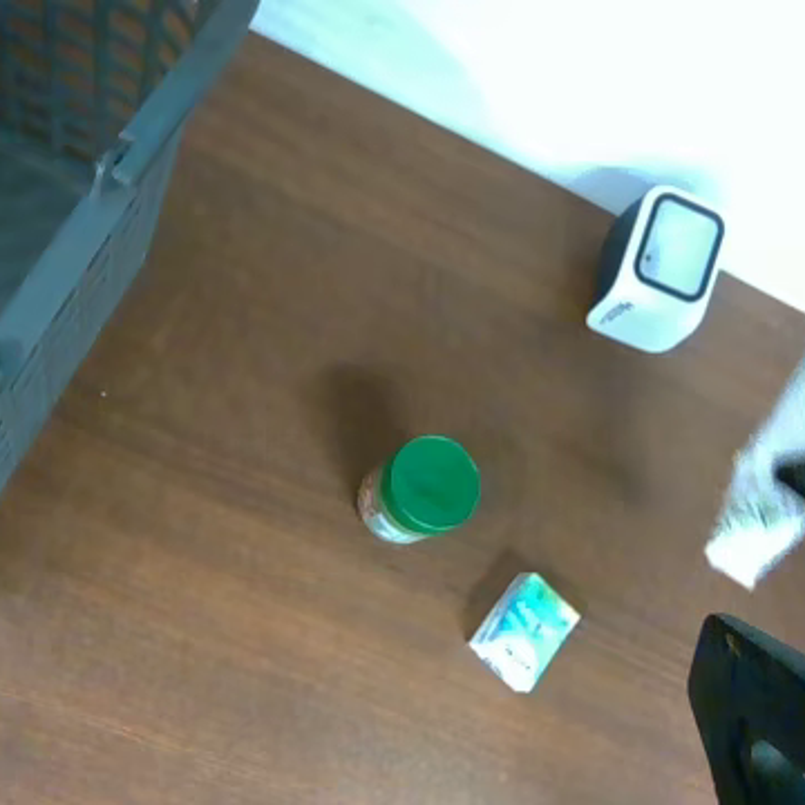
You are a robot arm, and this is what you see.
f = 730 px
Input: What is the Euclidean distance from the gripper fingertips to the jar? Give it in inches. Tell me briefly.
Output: Right now, the jar is 16.1 inches from the gripper tips.
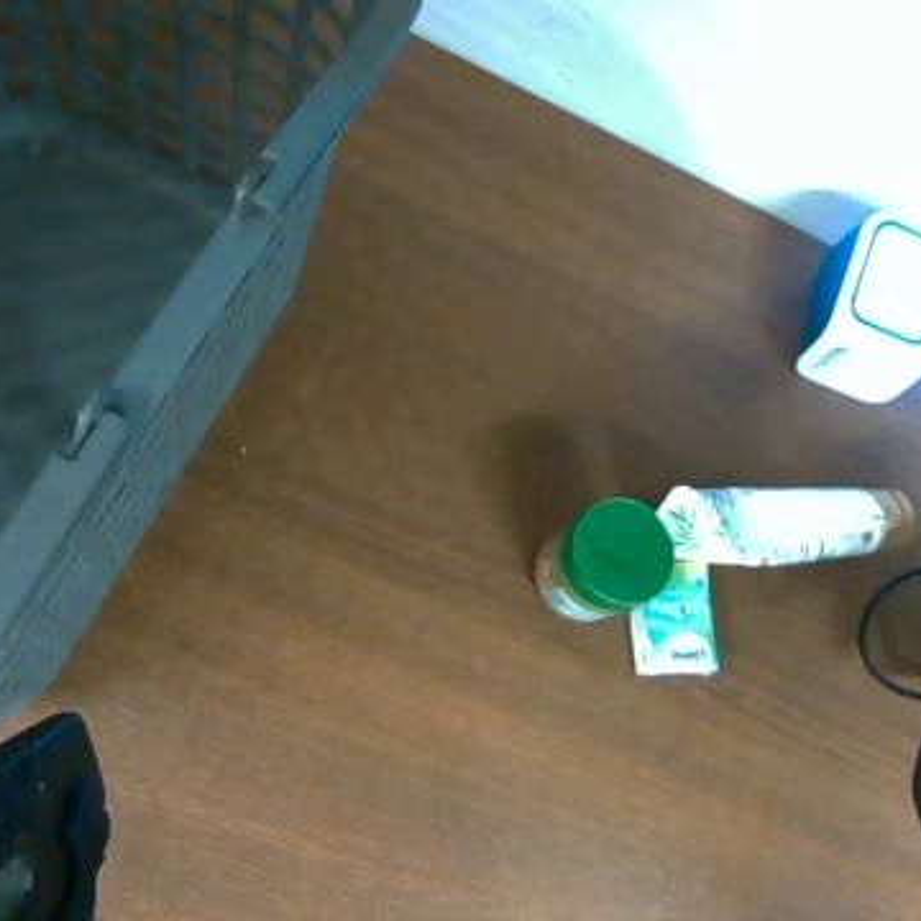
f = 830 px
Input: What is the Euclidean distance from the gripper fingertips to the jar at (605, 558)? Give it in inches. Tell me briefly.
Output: Right now, the jar at (605, 558) is 16.1 inches from the gripper tips.
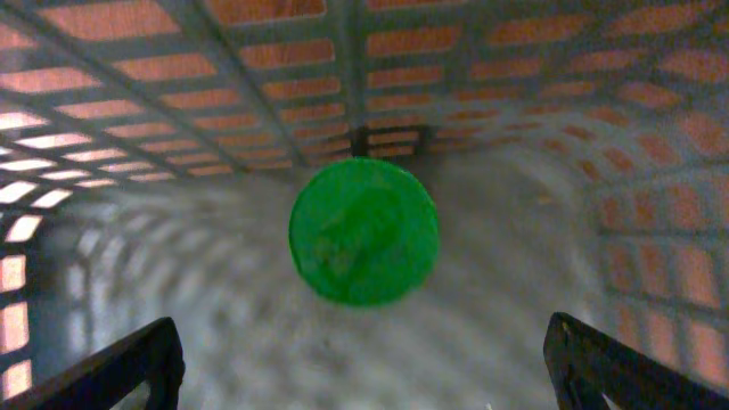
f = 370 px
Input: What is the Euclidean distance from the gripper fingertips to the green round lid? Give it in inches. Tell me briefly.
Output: Right now, the green round lid is 2.8 inches from the gripper tips.
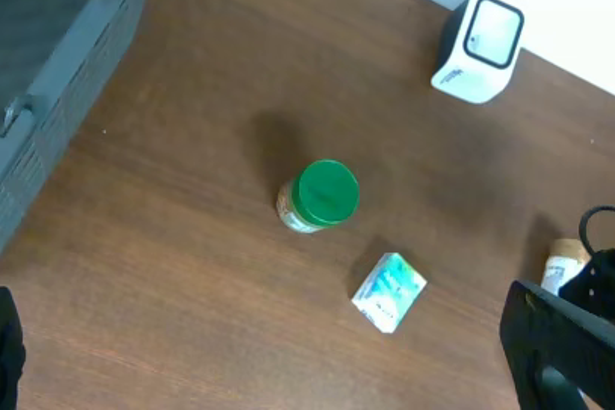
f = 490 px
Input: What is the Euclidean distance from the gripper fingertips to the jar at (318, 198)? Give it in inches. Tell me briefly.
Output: Right now, the jar at (318, 198) is 16.1 inches from the gripper tips.
